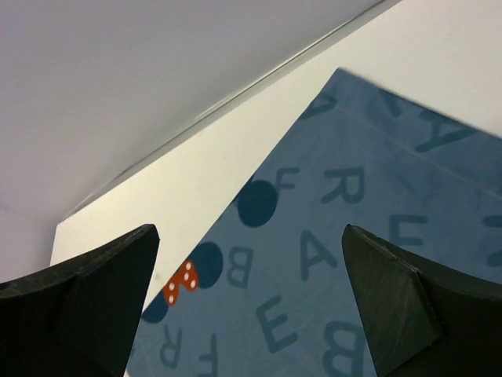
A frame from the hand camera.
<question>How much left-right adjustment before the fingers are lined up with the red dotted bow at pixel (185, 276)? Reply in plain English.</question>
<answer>In the left-right direction, the red dotted bow at pixel (185, 276) is displaced from the claw by 0.103 metres to the left.</answer>
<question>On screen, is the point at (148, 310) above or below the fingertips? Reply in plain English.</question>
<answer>The point at (148, 310) appears below the fingertips in the frame.</answer>
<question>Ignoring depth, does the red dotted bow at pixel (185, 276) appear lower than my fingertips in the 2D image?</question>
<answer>Yes.</answer>
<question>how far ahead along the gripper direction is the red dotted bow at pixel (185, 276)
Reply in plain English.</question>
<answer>The approach depth from the fingertips to the red dotted bow at pixel (185, 276) is about 0.136 metres.</answer>
